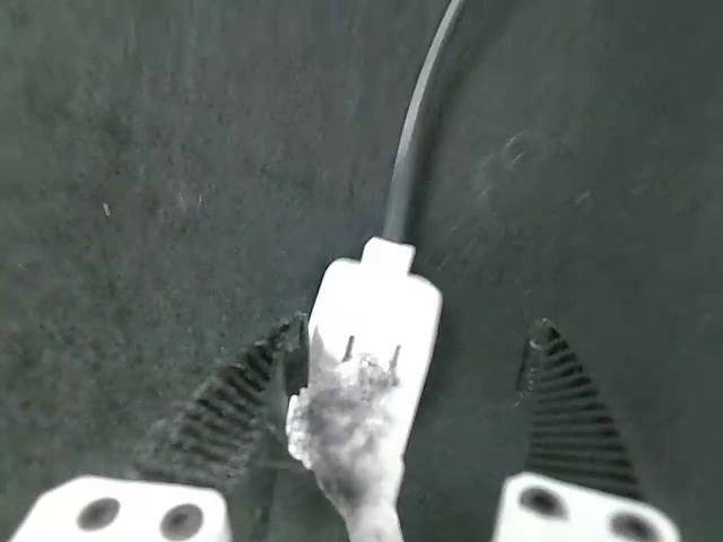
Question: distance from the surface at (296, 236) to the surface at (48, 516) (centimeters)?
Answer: 8.0

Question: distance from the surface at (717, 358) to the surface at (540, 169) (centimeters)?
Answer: 7.7

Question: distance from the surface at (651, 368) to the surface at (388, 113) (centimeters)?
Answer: 10.4

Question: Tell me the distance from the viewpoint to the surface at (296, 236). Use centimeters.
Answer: 13.3

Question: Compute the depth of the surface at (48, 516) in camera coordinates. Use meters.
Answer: 0.072

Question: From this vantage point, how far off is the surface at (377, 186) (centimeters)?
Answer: 13.3

